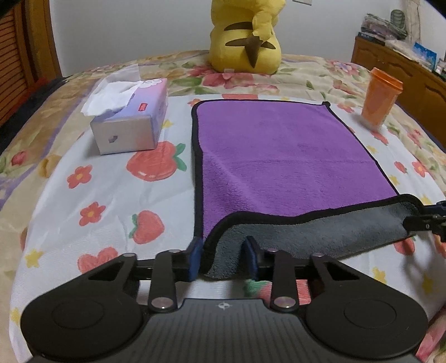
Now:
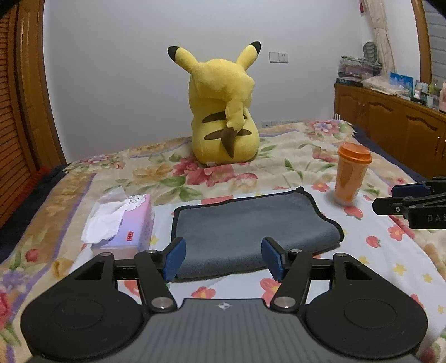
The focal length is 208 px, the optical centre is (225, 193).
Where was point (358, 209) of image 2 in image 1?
[383, 137]
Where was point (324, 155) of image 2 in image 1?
[345, 87]
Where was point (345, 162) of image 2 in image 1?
[379, 83]
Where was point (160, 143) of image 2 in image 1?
[171, 55]
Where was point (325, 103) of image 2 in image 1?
[343, 52]
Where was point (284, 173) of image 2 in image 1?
[307, 90]
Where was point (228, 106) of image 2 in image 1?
[256, 16]
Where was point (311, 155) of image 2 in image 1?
[331, 84]
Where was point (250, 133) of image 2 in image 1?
[274, 47]
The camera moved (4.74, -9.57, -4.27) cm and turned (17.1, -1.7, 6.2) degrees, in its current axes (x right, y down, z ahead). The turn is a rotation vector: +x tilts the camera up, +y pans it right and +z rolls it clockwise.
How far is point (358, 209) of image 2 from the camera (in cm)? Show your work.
In image 1: (383, 137)
Lens distortion: too large to triangulate
Depth by eye ≈ 41.9 cm
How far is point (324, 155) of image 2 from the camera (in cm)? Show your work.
In image 1: (345, 87)
Lens distortion: too large to triangulate
Depth by eye ≈ 72.3 cm
